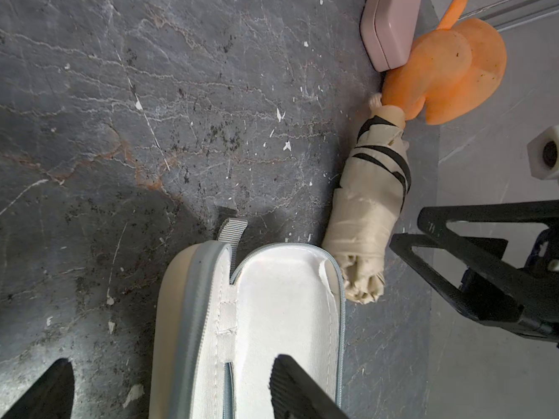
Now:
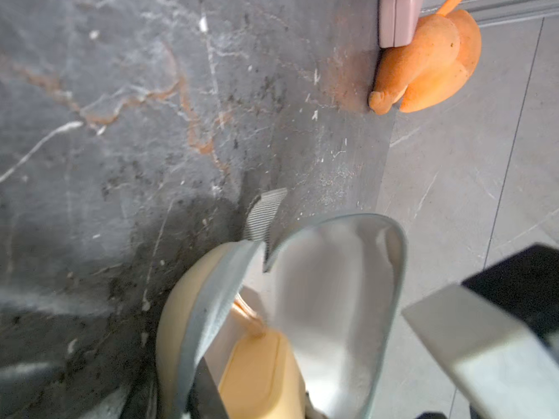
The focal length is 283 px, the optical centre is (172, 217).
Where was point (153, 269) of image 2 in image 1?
[113, 273]
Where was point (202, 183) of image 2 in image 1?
[154, 210]
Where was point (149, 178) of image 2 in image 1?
[103, 209]
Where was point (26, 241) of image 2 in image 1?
[15, 248]
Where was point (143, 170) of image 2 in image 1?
[97, 204]
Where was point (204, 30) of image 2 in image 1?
[140, 109]
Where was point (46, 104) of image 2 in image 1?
[24, 171]
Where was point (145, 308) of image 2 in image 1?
[109, 302]
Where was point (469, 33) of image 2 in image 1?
[481, 38]
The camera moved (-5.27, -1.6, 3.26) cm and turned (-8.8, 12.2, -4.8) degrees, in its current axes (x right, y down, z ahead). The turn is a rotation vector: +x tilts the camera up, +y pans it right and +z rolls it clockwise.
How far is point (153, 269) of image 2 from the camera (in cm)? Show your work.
In image 1: (113, 273)
Lens distortion: small
Without the rotation = (113, 273) rotated by (8.8, -12.2, 4.8) degrees = (45, 223)
Parallax in x = 45 - 153 = -108 px
Pixels from centre = 45 - 172 = -127 px
Depth = (focal length × move right - pixels from centre × move ahead) / parallax = (283 × (-5.27) - (-127) × 3.26) / (-108) = (-1491.41 - (-414.02)) / (-108) = -1077.39 / (-108) = 10.0 cm
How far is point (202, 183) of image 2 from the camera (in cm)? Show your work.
In image 1: (154, 210)
Lens distortion: small
Without the rotation = (154, 210) rotated by (8.8, -12.2, 4.8) degrees = (93, 161)
Parallax in x = 93 - 202 = -109 px
Pixels from centre = 93 - 172 = -79 px
Depth = (focal length × move right - pixels from centre × move ahead) / parallax = (283 × (-5.27) - (-79) × 3.26) / (-109) = (-1491.41 - (-257.54)) / (-109) = -1233.87 / (-109) = 11.3 cm
